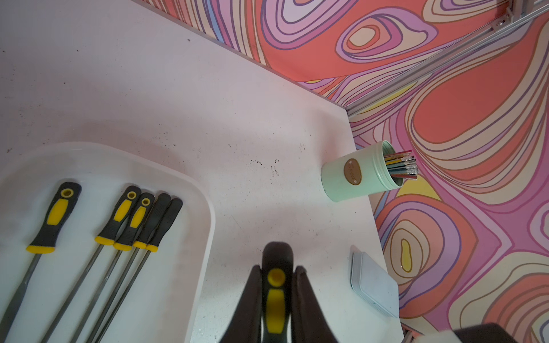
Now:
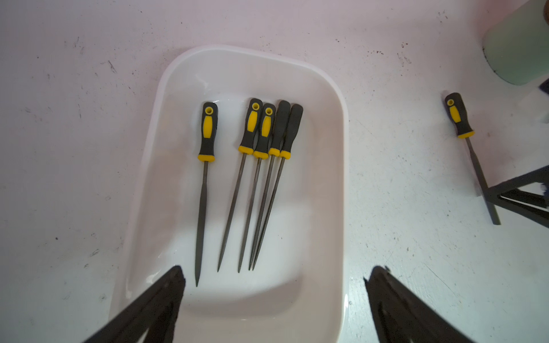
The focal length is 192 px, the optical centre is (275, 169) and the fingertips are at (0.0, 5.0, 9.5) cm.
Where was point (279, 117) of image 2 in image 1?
[155, 209]
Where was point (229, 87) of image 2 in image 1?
[105, 171]
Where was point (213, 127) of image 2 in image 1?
[66, 212]
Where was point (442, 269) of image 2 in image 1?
out of view
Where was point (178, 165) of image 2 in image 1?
out of view
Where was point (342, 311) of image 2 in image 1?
out of view
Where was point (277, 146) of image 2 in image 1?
[144, 238]
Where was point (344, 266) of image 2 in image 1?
out of view
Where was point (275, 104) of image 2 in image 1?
[155, 195]
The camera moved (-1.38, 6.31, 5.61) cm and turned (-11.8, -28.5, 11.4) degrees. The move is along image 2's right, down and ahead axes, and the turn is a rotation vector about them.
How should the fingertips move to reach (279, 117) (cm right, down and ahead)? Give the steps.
In image 1: (155, 209)
Lens distortion: small, but non-square pixels can throw off triangulation
Depth by eye: about 21.7 cm
Right of the camera: about 0.4 cm
Down from the camera: about -5.5 cm
Offset = (right, down, depth) - fingertips = (0.4, -5.5, 21.7) - (0.0, 5.0, 9.5) = (0.4, -10.5, 12.2) cm
Between the fingers? no
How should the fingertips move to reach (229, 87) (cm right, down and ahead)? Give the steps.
In image 1: (105, 171)
Lens distortion: small, but non-square pixels can throw off triangulation
Depth by eye: about 21.5 cm
Right of the camera: about -5.2 cm
Down from the camera: about -8.5 cm
Offset = (right, down, depth) - fingertips = (-5.2, -8.5, 21.5) - (0.0, 5.0, 9.5) = (-5.2, -13.5, 12.0) cm
Between the fingers? no
